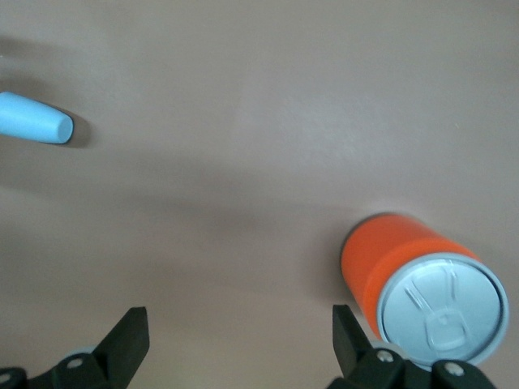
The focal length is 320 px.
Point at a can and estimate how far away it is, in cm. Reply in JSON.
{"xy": [427, 296], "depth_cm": 41.0}
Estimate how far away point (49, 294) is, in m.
0.666
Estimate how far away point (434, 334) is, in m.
0.417
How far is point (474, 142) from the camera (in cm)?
56.5
